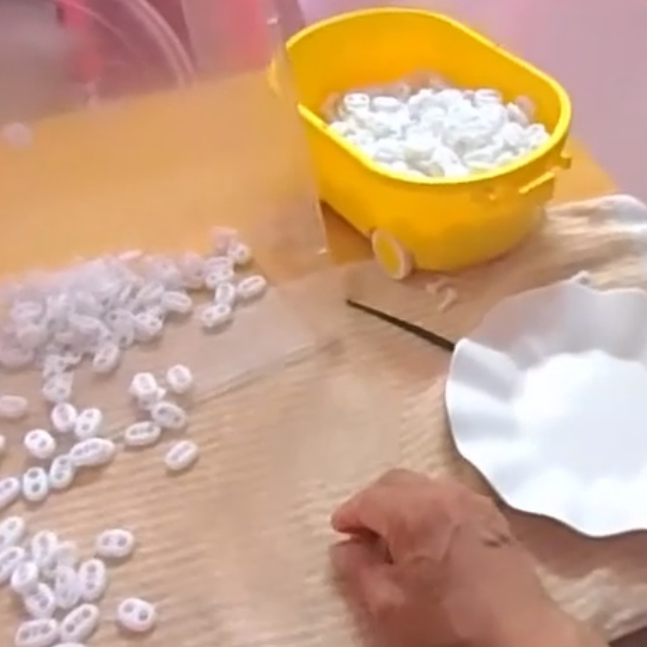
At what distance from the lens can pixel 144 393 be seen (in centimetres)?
61.1

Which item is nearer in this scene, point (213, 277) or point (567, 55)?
point (213, 277)

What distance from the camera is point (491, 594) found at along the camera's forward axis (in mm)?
446

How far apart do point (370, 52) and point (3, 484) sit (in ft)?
1.341

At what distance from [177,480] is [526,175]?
0.295 meters

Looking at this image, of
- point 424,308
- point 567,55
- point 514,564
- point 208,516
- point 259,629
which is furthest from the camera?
point 567,55

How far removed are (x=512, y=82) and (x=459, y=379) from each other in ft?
0.791

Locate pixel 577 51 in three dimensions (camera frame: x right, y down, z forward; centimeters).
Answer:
(59.2, -63.5, 209.3)

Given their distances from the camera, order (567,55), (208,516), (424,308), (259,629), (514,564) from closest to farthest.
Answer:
(514,564) → (259,629) → (208,516) → (424,308) → (567,55)

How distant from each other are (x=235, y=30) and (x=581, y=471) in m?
0.379

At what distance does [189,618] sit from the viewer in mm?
521

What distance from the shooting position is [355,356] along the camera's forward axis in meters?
0.628

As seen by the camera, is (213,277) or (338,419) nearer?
(338,419)

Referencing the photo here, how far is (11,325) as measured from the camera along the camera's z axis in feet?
2.156

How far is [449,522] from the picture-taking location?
1.504 ft

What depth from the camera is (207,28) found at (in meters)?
0.636

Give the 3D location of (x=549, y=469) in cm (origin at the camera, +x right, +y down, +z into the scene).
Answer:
(13.5, 8.7, 54.6)

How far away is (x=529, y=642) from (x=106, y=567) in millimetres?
243

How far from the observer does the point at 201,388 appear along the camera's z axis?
2.033 feet

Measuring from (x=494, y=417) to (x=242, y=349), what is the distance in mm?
182

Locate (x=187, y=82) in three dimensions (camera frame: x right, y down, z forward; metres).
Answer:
(-0.095, -0.171, 0.660)

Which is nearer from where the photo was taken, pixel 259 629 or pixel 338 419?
pixel 259 629

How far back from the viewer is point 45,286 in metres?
0.675
